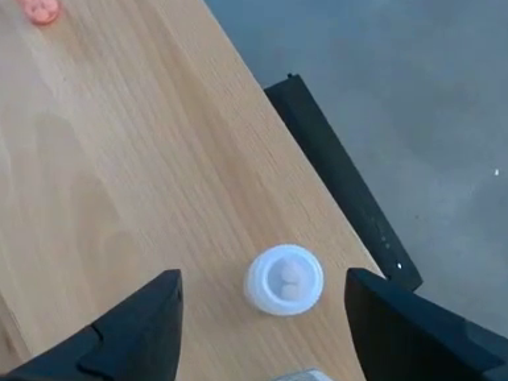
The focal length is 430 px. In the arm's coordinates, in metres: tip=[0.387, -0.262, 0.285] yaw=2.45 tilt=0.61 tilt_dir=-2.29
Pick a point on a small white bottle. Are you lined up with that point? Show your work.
Small white bottle: pixel (286, 278)
Spot straight below the gripper: (243, 307)
Error right in the picture ~ 0.017 m
Error up in the picture ~ 0.010 m
Picture right, in the arm's axes = (cos(yaw), sin(yaw)) = (cos(2.45), sin(2.45)) = (-0.770, 0.638)
Picture up, in the arm's axes = (-sin(yaw), cos(yaw)) = (-0.638, -0.770)
Move = error right * picture right + error up * picture up = 0.017 * (-0.770, 0.638) + 0.010 * (-0.638, -0.770) = (-0.019, 0.003) m
Goal = tip + move = (0.387, -0.262) + (-0.019, 0.003) = (0.368, -0.259) m
Distance to move = sqrt((-0.019)**2 + 0.003**2) = 0.019 m
Lined up (within 0.02 m)? 0.019 < 0.02, so yes
